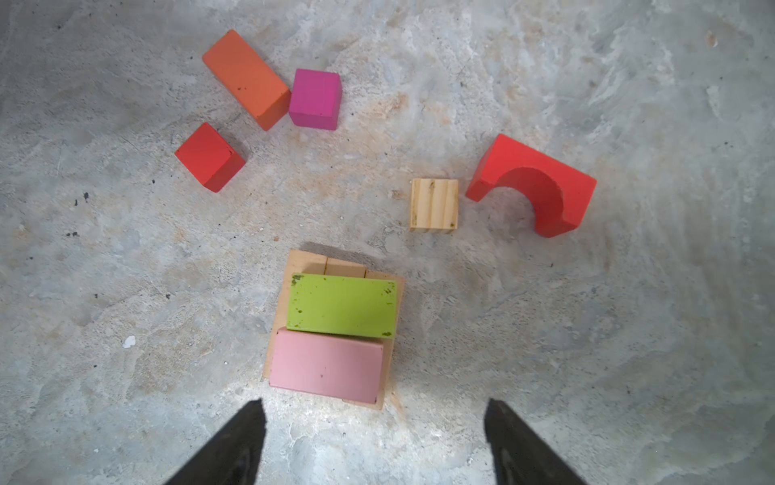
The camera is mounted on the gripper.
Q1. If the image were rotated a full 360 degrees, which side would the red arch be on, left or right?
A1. Right

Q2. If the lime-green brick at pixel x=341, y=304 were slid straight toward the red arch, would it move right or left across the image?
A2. Right

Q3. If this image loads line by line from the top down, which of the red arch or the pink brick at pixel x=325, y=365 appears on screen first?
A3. The red arch

